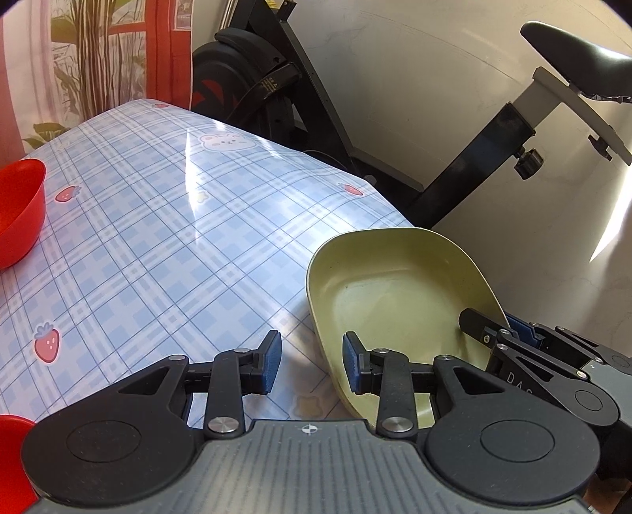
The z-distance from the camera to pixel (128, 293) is 6.3 inches.
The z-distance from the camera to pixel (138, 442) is 1.8 inches.
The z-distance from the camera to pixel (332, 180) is 11.7 inches.
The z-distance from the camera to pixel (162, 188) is 8.8 inches.
